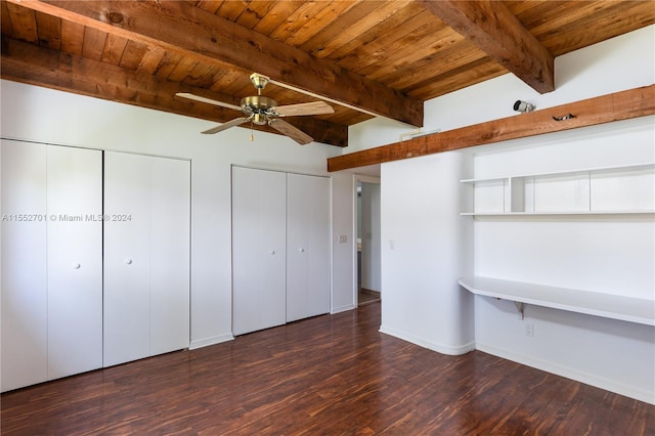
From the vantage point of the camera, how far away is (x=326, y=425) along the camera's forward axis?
2221 millimetres

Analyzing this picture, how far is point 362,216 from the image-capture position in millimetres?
6188

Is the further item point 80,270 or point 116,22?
point 80,270

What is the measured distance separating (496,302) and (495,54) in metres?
2.34

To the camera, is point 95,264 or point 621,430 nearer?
point 621,430

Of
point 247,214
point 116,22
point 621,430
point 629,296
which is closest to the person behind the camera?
point 116,22

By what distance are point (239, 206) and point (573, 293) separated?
3.42 metres

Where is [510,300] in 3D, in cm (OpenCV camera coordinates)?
(165, 74, 294)

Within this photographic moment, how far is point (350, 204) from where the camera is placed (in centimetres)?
507

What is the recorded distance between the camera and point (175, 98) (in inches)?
133

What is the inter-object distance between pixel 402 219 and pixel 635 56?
2.32m

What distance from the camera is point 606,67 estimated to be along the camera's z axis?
255 cm

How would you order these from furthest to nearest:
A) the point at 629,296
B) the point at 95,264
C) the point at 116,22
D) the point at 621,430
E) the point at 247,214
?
the point at 247,214, the point at 95,264, the point at 629,296, the point at 621,430, the point at 116,22

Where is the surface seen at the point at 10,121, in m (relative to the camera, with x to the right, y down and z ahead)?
(-2.57, -0.79, 2.64)

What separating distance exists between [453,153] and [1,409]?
170 inches

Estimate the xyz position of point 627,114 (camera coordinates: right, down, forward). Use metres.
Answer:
(2.07, -0.71, 2.24)

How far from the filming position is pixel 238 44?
2.25m

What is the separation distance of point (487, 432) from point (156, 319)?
306cm

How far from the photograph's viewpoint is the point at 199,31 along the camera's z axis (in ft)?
6.80

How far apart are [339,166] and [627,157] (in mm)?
2991

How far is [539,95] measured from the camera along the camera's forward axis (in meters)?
2.90

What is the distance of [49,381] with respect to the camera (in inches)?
110

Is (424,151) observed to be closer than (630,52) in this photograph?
No
